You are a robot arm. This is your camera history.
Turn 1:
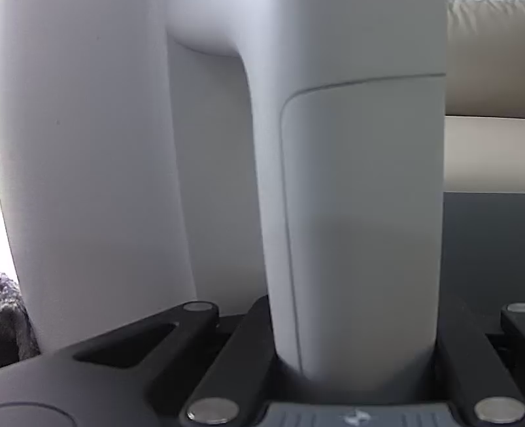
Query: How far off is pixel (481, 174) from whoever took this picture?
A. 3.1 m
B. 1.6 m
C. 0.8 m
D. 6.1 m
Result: C.
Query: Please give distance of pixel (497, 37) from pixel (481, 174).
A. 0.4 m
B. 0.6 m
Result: B.
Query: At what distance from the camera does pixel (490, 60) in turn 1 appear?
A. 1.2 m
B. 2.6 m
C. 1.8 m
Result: A.
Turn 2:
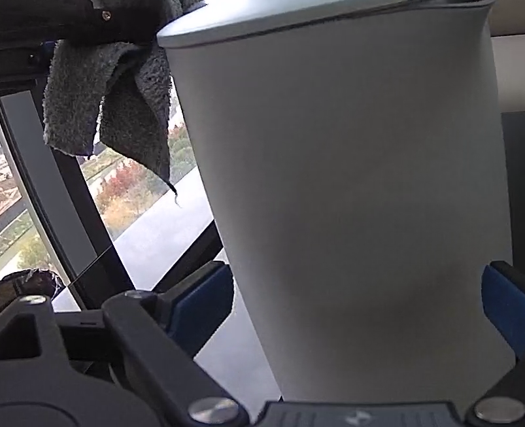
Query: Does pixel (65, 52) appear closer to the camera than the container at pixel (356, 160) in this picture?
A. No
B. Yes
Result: A.
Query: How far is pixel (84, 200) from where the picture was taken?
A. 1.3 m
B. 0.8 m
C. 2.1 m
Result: A.
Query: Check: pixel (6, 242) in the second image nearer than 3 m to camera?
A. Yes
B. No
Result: A.
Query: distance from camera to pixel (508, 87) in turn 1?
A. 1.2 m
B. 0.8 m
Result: A.
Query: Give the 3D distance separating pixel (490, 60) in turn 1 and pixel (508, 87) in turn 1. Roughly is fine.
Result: 0.1 m
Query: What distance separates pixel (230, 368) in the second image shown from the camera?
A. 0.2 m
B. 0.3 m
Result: B.
